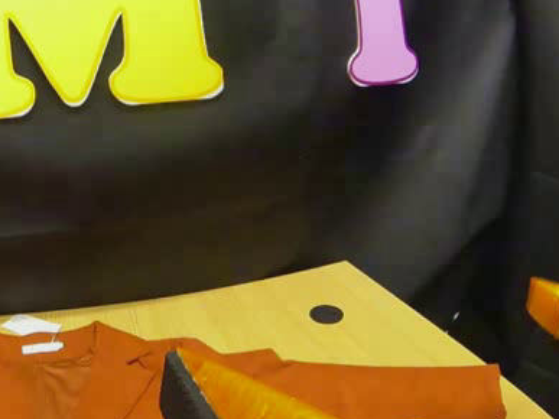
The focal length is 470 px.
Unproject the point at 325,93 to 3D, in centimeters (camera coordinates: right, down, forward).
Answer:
(7.5, -18.1, 64.9)

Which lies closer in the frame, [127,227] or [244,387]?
[244,387]

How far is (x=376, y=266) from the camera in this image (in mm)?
879

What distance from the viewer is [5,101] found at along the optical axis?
431 mm

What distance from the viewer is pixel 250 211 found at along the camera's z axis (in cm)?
67.6

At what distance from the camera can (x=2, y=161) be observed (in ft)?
1.490

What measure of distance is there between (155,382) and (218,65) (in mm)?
445

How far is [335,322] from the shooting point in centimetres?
68.5

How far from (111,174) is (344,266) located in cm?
49.6

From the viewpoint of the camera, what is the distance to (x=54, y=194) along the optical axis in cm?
50.6

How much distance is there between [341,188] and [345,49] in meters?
0.241

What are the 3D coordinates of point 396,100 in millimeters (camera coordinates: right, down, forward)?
(204, -187, 728)

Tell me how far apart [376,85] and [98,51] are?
42.2cm

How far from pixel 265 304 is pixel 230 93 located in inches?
14.33

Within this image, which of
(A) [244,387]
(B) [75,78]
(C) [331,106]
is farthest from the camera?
(C) [331,106]

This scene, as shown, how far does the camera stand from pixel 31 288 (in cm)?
57.0

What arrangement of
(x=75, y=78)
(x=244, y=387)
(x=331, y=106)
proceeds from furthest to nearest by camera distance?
(x=331, y=106) > (x=75, y=78) > (x=244, y=387)

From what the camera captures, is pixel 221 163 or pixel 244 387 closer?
pixel 244 387

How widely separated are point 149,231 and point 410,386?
0.427 meters

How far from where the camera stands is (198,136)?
0.568 meters

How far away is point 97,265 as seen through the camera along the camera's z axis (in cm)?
60.0

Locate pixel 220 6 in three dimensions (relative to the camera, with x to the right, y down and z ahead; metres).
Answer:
(-0.054, -0.284, 0.529)

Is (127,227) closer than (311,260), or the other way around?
(127,227)
